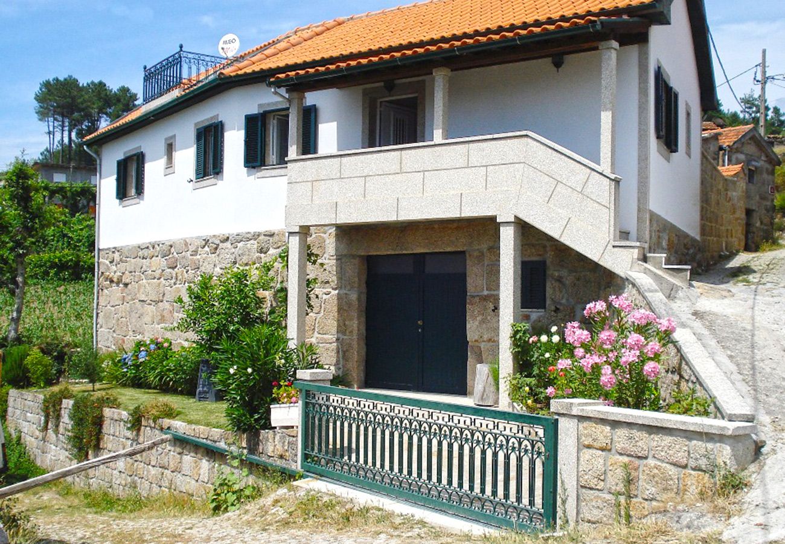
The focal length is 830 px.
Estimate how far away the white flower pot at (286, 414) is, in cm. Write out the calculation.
Endpoints: (270, 415), (299, 415)
Real size ≈ 35.6 cm
Size in the image = 299 − 270 = 29 px
Depth = focal length × real size ÷ size in the image = 830 × 35.6 ÷ 29 = 1018.9 cm
